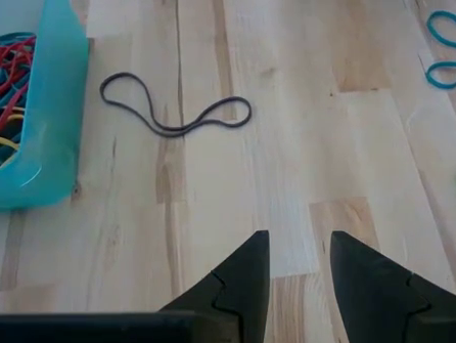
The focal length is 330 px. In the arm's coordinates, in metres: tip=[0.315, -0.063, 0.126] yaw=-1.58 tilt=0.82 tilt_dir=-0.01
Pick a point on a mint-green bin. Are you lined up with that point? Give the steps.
Mint-green bin: pixel (33, 182)
Going straight down, the gripper lands at: (288, 299)
Error right in the image ~ -0.160 m
Error up in the image ~ 0.065 m
Image right, in the arm's axes = (cos(yaw), sin(yaw)) = (cos(-1.58), sin(-1.58)) = (-0.009, -1.000)
Image up, in the arm's axes = (-sin(yaw), cos(yaw)) = (1.000, -0.009)
Move = error right * image right + error up * image up = -0.160 * (-0.009, -1.000) + 0.065 * (1.000, -0.009) = (0.066, 0.159) m
New position = tip + move = (0.315, -0.063) + (0.066, 0.159) = (0.381, 0.096) m
Distance to move = sqrt(0.066**2 + 0.159**2) = 0.172 m
Lined up (within 0.02 m)? 0.172 >= 0.02, so no
